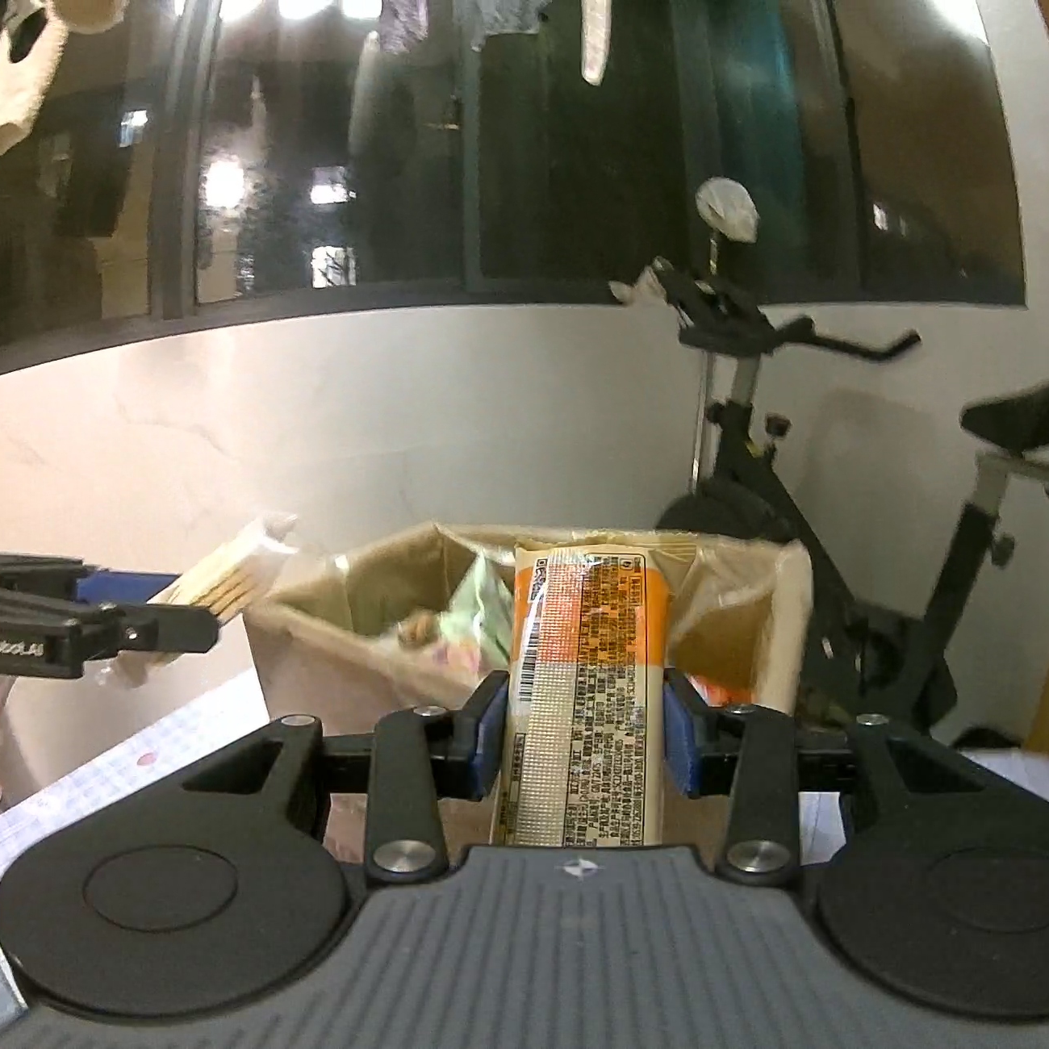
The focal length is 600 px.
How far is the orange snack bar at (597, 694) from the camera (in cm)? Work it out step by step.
Actual size ≈ 3.1 cm
Opposite edges: (510, 691), (662, 697)
Size in pixels = √((662 - 510)² + (697 - 691)²) = 152 px
Distance = focal length · actual size / size in pixels = 600 · 3.1 / 152 = 12.2 cm
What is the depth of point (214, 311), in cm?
106.7
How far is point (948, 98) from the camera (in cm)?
85.4
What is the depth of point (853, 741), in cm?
8.2
